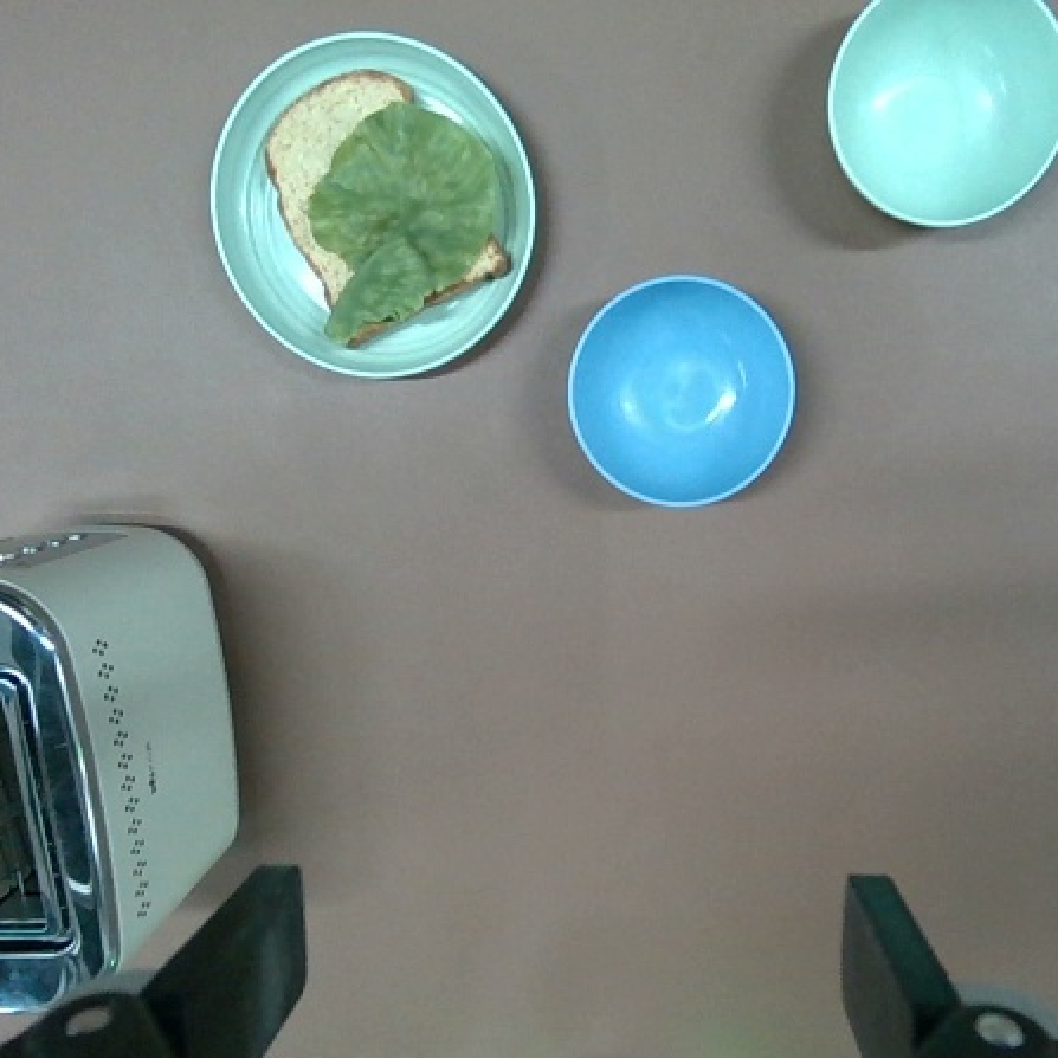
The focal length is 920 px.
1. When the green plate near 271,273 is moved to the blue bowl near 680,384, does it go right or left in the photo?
right
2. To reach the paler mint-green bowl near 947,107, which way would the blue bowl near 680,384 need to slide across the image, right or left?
right
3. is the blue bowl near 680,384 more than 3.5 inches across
yes
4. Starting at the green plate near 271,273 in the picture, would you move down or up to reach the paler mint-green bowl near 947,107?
up
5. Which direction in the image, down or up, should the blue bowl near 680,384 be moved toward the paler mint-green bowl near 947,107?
up
